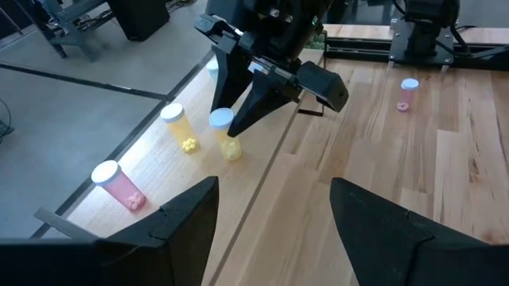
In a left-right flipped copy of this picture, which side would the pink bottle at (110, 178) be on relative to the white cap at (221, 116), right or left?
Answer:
right
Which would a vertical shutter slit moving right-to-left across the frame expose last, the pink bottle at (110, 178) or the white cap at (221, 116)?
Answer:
the pink bottle
